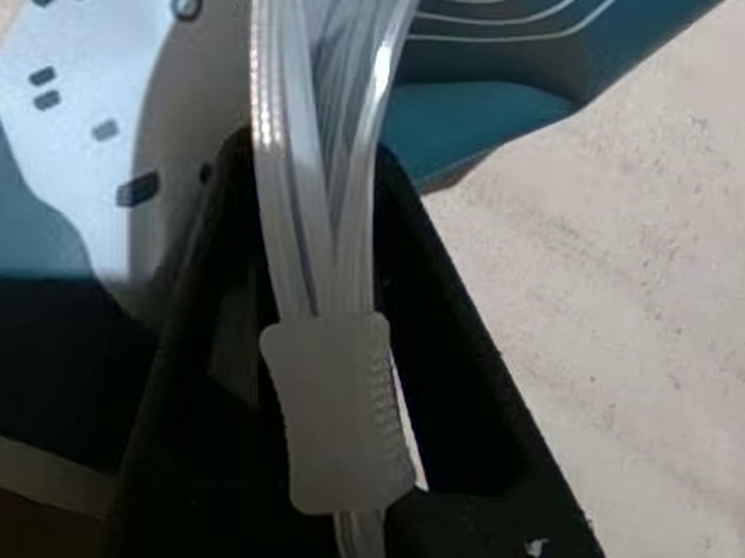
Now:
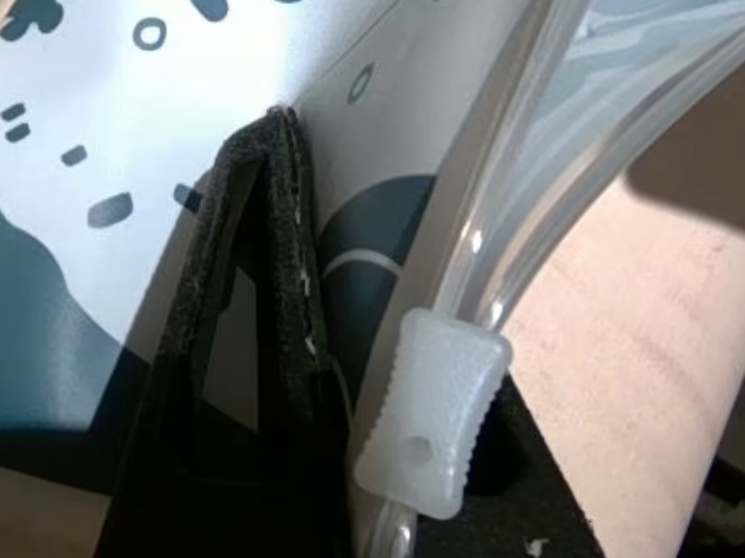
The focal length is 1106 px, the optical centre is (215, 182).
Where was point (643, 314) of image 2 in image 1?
out of view
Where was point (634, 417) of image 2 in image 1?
out of view
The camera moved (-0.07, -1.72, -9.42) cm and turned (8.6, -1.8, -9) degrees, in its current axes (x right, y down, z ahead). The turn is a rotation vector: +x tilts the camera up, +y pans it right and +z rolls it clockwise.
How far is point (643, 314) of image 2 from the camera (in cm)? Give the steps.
Same point in image 1: out of view, so can't triangulate
Depth by eye ≈ 26.3 cm
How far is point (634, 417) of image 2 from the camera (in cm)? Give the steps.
Same point in image 1: out of view, so can't triangulate
Depth by eye ≈ 25.3 cm
